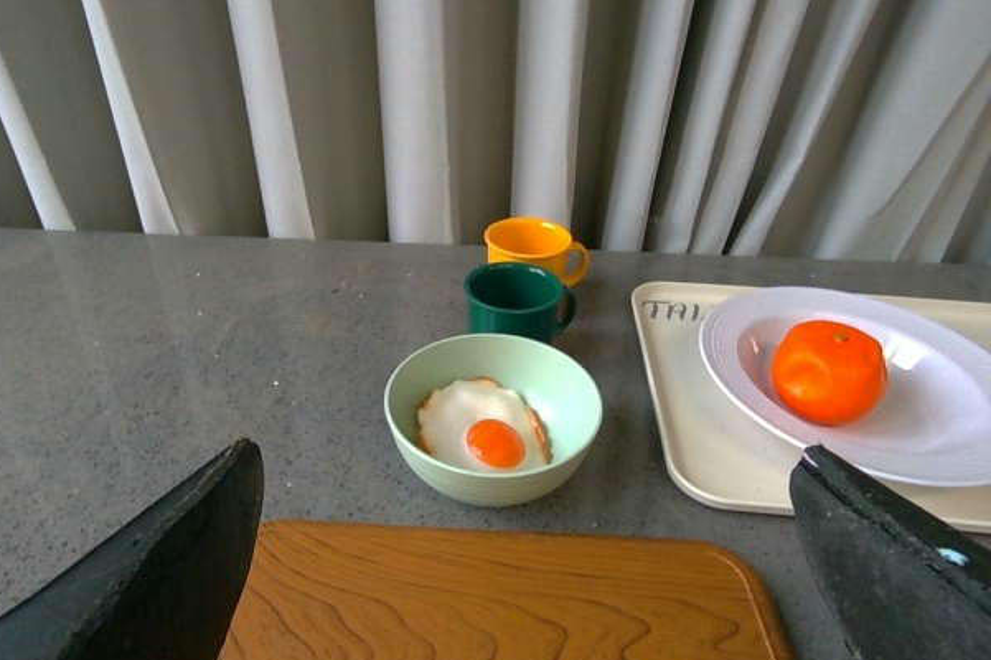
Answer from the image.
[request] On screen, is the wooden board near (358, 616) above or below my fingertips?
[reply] below
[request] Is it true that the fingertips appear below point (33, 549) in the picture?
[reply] no
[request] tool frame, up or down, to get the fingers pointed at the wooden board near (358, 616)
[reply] down
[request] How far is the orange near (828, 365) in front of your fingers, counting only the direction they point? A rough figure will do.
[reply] around 11 in
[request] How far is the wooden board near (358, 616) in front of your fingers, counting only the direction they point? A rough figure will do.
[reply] around 5 in
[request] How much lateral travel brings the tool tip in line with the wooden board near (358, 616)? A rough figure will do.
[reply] left by 2 in
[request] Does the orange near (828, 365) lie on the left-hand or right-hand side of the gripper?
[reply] right
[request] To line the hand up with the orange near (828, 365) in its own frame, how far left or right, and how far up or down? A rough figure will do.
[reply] right by 9 in, down by 7 in
